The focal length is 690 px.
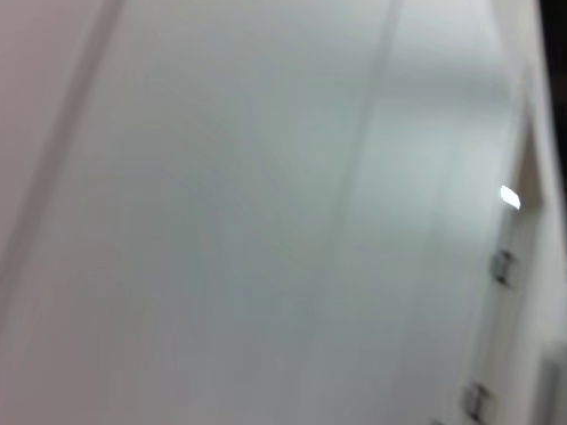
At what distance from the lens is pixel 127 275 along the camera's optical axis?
17.14 inches

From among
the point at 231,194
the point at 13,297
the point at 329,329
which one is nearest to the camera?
the point at 13,297

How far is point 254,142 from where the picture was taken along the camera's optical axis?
0.542m

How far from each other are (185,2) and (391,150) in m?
0.410

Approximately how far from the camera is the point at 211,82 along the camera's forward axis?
482 millimetres

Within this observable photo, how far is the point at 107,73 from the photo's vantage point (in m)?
0.397

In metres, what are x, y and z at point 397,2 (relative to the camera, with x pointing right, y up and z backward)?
(0.124, 0.229, -0.756)

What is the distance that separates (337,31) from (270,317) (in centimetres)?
26.7

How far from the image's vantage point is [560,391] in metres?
2.205

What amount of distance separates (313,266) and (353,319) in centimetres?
13.4

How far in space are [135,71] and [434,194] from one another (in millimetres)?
641

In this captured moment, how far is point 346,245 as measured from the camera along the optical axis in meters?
0.725

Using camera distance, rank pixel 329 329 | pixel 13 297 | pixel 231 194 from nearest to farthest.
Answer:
1. pixel 13 297
2. pixel 231 194
3. pixel 329 329

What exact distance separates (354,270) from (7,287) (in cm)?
45.0

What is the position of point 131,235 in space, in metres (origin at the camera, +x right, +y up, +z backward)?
(-0.094, -0.014, -0.433)

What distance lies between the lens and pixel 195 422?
0.525m

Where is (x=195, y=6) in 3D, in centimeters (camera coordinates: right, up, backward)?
(-5.7, 13.5, -45.5)

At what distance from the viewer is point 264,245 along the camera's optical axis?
0.577m

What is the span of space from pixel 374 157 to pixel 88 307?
426mm

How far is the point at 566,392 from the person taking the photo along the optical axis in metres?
2.196

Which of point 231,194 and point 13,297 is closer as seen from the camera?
point 13,297

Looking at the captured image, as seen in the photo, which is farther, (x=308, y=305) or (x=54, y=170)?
(x=308, y=305)
